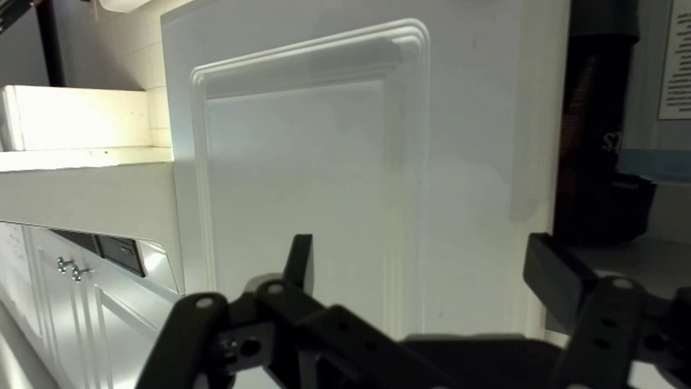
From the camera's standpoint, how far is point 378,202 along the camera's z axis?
23.8cm

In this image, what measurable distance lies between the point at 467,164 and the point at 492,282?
0.060 m

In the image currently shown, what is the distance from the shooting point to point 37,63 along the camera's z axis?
153.9cm

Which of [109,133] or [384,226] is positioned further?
[109,133]

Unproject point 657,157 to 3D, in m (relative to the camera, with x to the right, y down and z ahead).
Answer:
(0.204, -0.026, 0.261)

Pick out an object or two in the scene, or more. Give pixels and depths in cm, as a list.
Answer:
- wall cabinet (303, 178): 28.2 cm

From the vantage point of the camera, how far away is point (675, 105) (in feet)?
0.827

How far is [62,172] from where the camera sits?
0.377 meters

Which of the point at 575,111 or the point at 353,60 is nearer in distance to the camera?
the point at 353,60

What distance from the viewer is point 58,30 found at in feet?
5.106

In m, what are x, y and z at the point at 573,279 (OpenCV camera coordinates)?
(0.072, 0.027, 0.128)

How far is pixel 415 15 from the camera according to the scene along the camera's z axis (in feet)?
0.672

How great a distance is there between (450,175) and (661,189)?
0.276 meters

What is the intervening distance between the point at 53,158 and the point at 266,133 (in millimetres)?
931

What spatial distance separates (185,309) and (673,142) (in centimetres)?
30.0

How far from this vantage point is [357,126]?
9.51 inches

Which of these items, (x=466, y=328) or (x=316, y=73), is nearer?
(x=466, y=328)

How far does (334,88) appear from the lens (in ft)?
0.821
